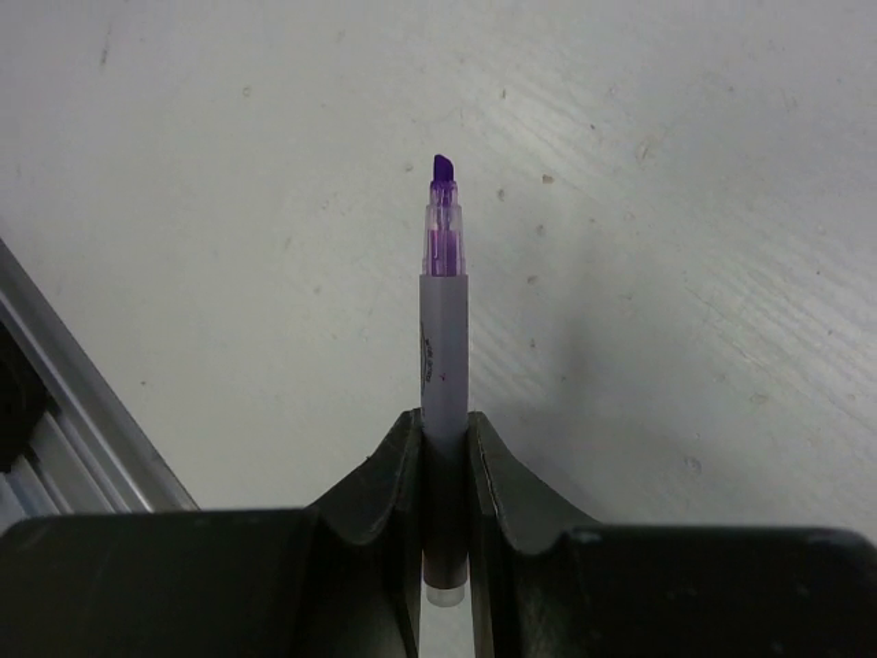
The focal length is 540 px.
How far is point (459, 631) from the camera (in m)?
0.176
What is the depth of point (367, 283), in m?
0.193
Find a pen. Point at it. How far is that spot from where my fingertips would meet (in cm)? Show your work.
Where the fingertips would meet: pixel (444, 402), depth ~ 14.9 cm
Pen: pixel (443, 280), depth ~ 12.2 cm
Forward = object depth - fingertip depth = 12.2 - 14.9 = -2.7 cm
Right of the fingertips ~ 0.0 cm
Down from the fingertips ~ -3.1 cm
Distance = sqrt(forward**2 + right**2 + down**2) = sqrt((-2.7)**2 + 0.0**2 + (-3.1)**2) = 4.1 cm
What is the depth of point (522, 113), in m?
0.172
